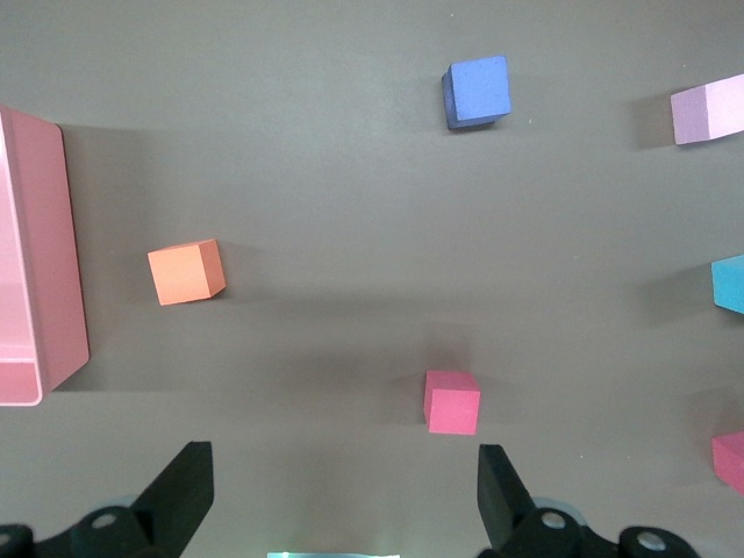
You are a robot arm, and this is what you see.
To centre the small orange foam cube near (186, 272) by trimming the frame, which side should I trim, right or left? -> right
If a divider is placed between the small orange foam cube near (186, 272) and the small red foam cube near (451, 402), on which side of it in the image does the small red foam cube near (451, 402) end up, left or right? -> right
